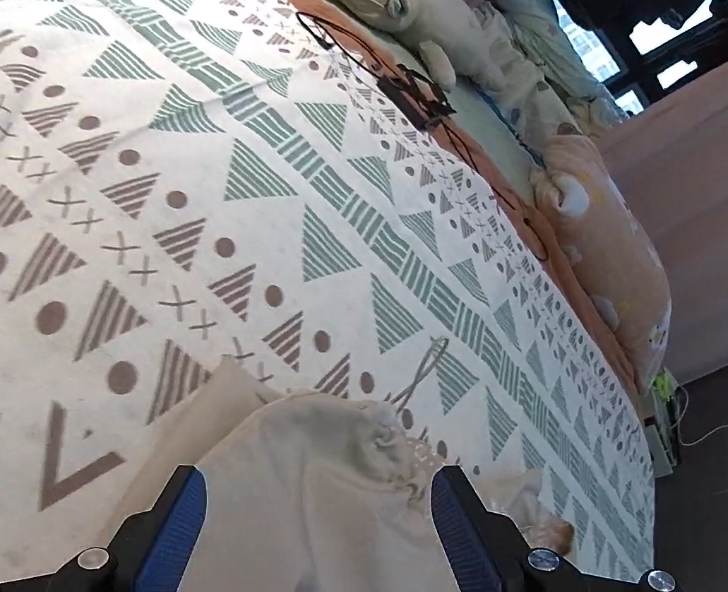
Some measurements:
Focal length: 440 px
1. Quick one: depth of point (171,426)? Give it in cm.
18.3 centimeters.
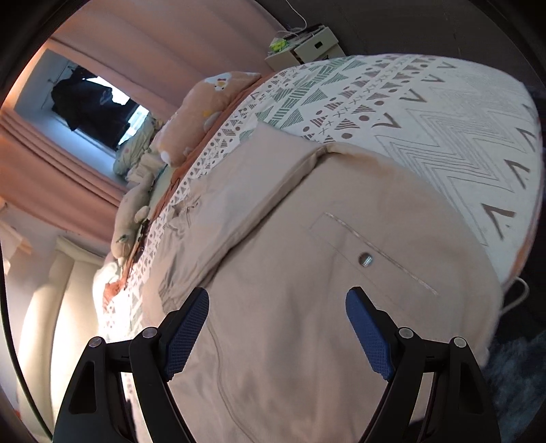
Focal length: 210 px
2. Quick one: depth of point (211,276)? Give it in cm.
36.9 centimeters.
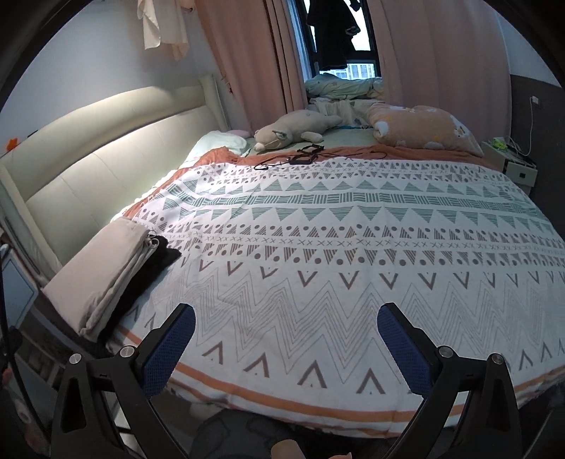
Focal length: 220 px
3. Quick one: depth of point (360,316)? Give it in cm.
31.9 centimeters.
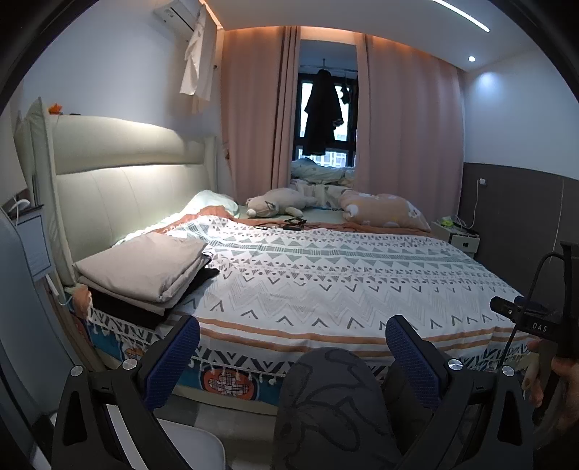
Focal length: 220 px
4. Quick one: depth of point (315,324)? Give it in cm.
46.3 centimeters.
